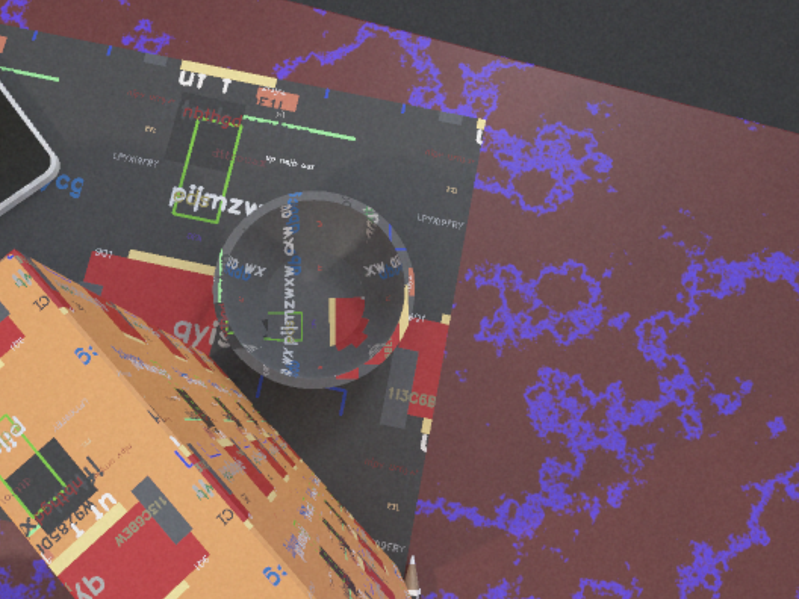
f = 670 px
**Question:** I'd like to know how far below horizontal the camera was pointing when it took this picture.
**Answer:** 78°

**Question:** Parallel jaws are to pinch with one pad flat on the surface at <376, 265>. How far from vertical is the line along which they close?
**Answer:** 55°

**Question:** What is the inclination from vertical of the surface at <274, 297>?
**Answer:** 89°

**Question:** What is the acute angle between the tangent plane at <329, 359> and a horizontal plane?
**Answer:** 53°

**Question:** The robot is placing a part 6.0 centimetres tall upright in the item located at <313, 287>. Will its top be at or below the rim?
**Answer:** no

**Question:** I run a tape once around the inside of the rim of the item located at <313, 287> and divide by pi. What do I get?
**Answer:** 8.5 centimetres

